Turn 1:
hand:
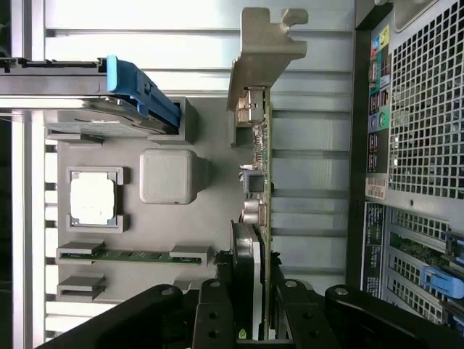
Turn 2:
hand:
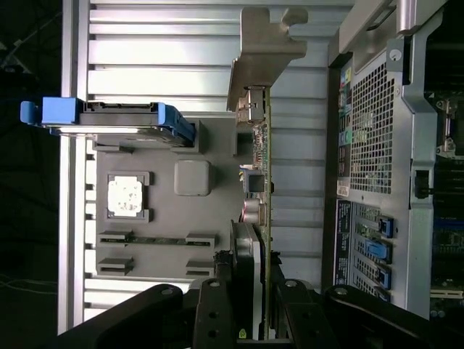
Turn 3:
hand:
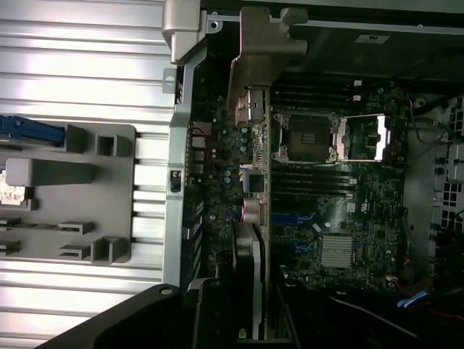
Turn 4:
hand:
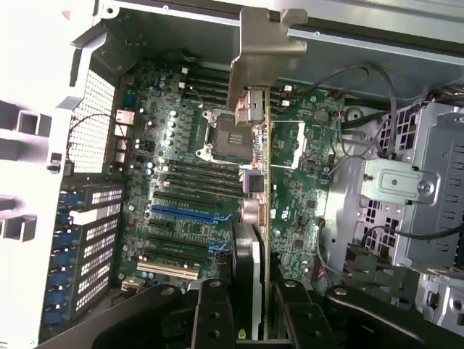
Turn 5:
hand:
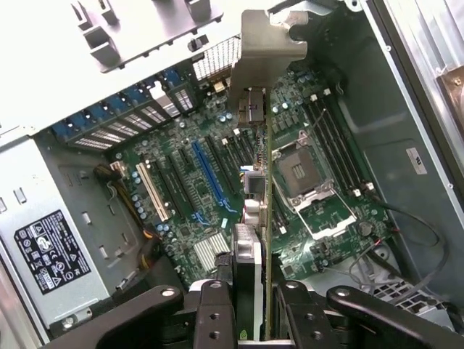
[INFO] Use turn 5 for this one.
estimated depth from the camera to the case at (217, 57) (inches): 12.8
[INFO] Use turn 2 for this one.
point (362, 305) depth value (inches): 3.7
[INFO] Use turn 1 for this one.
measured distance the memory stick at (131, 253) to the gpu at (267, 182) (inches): 7.8
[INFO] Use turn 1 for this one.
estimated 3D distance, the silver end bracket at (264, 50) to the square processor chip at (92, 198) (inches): 9.3
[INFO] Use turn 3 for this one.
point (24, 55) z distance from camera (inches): 17.0
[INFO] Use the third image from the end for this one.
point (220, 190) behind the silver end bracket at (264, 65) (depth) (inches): 11.5
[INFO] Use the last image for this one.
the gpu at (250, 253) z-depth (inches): 5.0
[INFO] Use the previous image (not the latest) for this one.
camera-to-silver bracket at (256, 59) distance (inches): 4.3
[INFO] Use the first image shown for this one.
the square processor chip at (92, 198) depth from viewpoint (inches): 10.9
